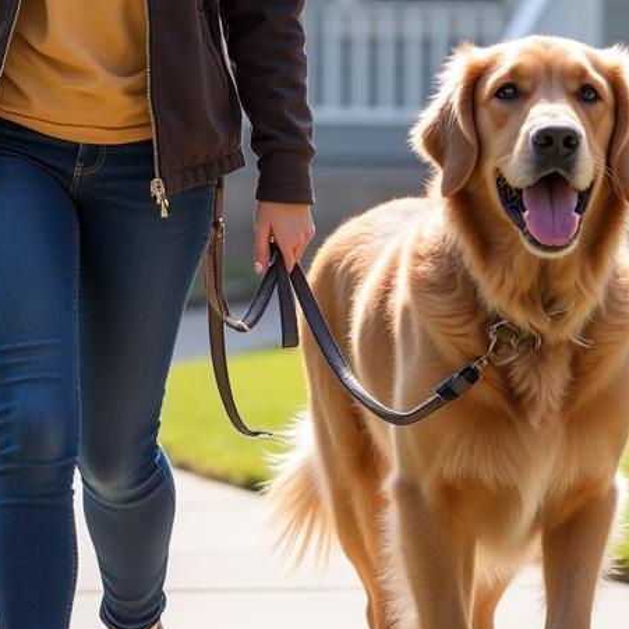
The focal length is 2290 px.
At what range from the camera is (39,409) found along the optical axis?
390 centimetres

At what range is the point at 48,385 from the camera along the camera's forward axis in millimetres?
3911

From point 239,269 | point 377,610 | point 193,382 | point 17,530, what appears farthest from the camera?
point 239,269

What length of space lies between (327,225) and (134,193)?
11.0 m

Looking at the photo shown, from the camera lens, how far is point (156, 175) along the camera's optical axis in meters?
4.08

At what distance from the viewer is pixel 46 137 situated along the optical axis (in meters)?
4.05

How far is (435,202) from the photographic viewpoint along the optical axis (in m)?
4.70

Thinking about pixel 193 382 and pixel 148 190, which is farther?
pixel 193 382

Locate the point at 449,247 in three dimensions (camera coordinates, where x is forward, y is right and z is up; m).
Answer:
(4.54, 0.27, 0.13)

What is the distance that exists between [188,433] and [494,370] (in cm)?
454

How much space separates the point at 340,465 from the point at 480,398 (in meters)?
0.66

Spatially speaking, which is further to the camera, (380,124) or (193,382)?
(380,124)

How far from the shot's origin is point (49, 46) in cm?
402

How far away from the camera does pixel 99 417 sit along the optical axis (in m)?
4.17

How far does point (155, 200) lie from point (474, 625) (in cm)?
129

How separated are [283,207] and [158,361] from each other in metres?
0.40

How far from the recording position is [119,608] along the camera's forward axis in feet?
14.1

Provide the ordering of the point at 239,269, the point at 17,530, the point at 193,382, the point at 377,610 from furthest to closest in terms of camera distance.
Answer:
the point at 239,269 > the point at 193,382 > the point at 377,610 > the point at 17,530

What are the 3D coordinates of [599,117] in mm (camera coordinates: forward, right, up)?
(4462, 553, 382)

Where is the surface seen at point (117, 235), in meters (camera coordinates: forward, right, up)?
(4.13, -0.35, 0.14)

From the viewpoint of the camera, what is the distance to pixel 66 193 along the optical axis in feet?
13.4

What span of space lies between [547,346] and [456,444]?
25 centimetres

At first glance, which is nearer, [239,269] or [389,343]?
[389,343]
